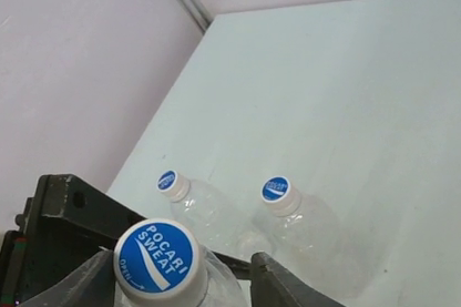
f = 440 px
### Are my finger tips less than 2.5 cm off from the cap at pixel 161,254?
yep

